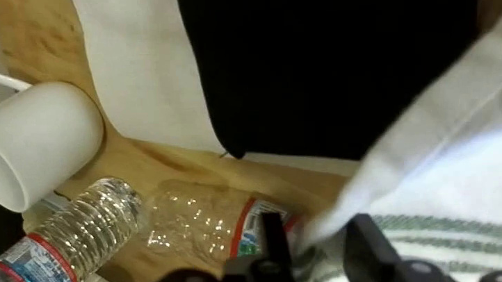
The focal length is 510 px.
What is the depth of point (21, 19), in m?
0.423
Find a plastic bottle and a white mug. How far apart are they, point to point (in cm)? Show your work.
Plastic bottle: at (28, 280), depth ≈ 39.8 cm
White mug: at (28, 139), depth ≈ 39.5 cm
Difference in the image plane ≈ 11.0 cm
Depth difference = 39.8 − 39.5 = 0.3 cm
Total distance = √(difference in the image plane² + depth difference²) = √(11.0² + 0.3²) = 11.0 cm
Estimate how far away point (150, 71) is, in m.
0.363
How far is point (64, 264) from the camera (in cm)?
41.9
